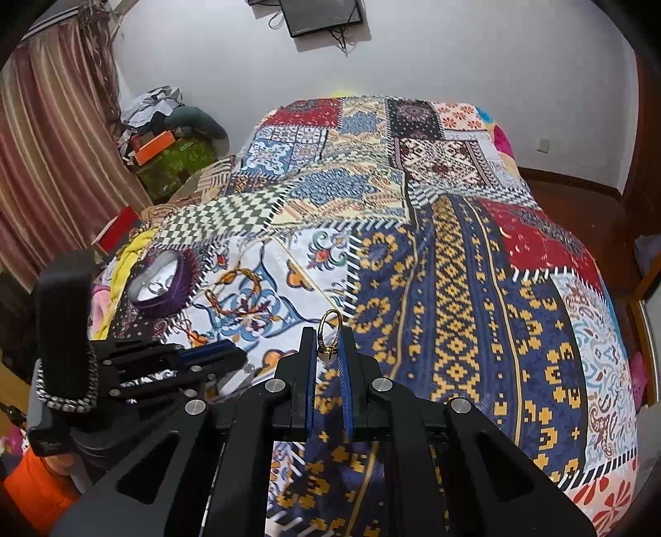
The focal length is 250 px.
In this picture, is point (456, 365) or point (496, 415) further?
point (456, 365)

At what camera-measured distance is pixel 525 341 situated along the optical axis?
110mm

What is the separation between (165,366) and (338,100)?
0.834 meters

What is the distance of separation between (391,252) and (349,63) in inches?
54.20

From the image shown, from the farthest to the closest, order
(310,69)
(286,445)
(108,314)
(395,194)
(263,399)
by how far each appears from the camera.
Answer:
(310,69), (108,314), (395,194), (286,445), (263,399)

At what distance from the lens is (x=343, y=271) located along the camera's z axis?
24.6 cm

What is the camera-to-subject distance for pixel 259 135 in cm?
63.7

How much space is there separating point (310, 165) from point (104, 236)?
3.506 feet

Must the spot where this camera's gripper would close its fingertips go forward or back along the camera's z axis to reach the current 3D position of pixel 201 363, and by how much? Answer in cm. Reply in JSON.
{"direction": "forward", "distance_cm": 3.8}

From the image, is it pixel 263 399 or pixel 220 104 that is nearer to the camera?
pixel 263 399

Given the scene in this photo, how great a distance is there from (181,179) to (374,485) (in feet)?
4.808

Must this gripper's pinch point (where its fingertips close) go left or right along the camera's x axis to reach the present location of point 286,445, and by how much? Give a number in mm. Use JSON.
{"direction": "left", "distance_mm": 25}

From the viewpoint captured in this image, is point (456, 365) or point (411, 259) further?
point (411, 259)

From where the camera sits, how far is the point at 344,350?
9.7 centimetres

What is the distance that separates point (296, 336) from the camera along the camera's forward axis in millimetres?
223

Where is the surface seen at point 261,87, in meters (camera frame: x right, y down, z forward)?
(-0.370, -1.135, 1.231)

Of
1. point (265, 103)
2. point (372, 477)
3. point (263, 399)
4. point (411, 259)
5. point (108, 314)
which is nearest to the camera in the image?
point (263, 399)

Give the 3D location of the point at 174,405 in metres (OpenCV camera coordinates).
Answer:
(-0.084, 0.076, 0.113)

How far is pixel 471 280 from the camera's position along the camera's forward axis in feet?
0.545

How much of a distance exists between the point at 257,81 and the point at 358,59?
0.621 meters

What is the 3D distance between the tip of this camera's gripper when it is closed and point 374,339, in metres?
0.057

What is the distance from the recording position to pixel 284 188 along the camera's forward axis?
36.4 cm

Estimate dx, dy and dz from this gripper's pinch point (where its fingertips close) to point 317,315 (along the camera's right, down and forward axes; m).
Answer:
(-0.006, 0.003, 0.105)

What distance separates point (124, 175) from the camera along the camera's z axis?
4.336ft

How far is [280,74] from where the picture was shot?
1.150 m

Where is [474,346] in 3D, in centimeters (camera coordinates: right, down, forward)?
(8.5, 4.1, 11.9)

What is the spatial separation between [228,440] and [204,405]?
0.055 ft
